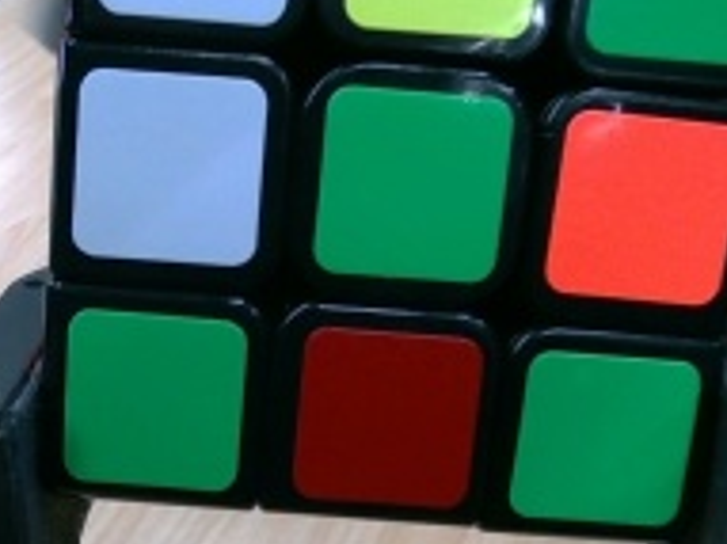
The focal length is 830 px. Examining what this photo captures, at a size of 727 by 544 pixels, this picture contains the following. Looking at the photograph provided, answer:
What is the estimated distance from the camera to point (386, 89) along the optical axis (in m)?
0.073

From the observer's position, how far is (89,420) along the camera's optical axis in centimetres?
7.6

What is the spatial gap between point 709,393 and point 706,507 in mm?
12

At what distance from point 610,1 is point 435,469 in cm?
4.4

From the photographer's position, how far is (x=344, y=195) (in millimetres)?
75

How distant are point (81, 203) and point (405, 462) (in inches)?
1.52

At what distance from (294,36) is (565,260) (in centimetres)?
3.1

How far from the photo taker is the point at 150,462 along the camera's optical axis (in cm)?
7.7

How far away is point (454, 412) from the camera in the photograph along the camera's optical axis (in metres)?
0.078

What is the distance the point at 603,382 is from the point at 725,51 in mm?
31

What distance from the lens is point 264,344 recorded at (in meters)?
0.076

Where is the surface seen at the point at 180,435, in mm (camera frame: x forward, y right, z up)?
(77, -18, -16)

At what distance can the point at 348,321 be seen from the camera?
0.249ft

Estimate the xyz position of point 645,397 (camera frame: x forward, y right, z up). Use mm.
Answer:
(80, 26, -12)

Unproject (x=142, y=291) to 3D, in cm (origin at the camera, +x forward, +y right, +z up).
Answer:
(7.5, -2.1, -0.2)

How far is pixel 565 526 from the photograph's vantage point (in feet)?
0.269

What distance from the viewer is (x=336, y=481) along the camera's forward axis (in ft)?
0.258

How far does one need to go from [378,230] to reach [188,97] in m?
0.021
